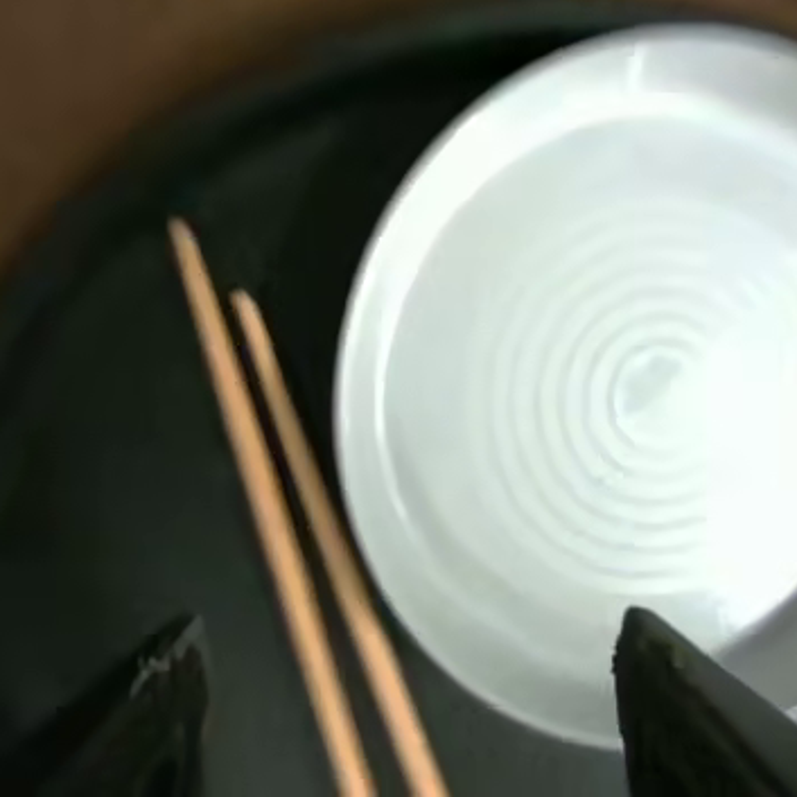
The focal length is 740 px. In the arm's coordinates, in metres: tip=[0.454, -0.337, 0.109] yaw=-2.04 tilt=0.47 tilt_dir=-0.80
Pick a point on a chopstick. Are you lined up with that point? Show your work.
Chopstick: at (375, 651)
Going straight down, the gripper lands at: (357, 522)
Gap right in the picture ≈ 0.007 m
Gap up in the picture ≈ -0.038 m
Picture right, in the arm's axes = (cos(yaw), sin(yaw)) = (cos(-2.04), sin(-2.04)) = (-0.452, -0.892)
Picture up, in the arm's axes = (-sin(yaw), cos(yaw)) = (0.892, -0.452)
Move = gap right · picture right + gap up · picture up = 0.007 · (-0.452, -0.892) + (-0.038) · (0.892, -0.452) = (-0.037, 0.011) m
Target = tip + move = (0.454, -0.337) + (-0.037, 0.011) = (0.417, -0.326) m
Length of the move = √((-0.037)² + 0.011²) = 0.039 m
Lined up (within 0.02 m)? 0.039 ≥ 0.02, so no
